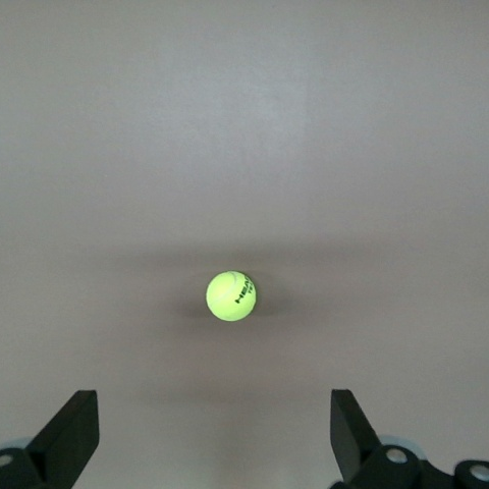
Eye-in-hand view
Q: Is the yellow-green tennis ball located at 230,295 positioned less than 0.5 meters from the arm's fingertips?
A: Yes.
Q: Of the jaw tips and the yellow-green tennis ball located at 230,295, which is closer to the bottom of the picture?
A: The jaw tips.
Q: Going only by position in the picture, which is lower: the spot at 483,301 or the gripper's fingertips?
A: The gripper's fingertips.
